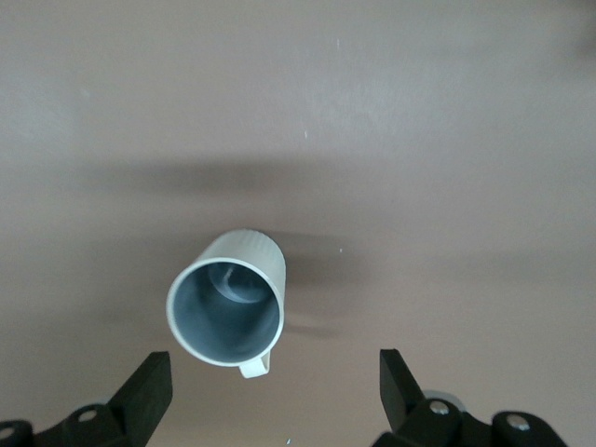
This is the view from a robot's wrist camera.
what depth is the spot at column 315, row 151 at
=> Maybe 311 mm.
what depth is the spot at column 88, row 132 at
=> Maybe 309 mm.
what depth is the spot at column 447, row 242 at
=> Maybe 329 mm.
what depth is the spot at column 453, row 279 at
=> Maybe 338 mm.
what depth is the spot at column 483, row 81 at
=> Maybe 294 mm.
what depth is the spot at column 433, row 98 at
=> Maybe 298 mm.
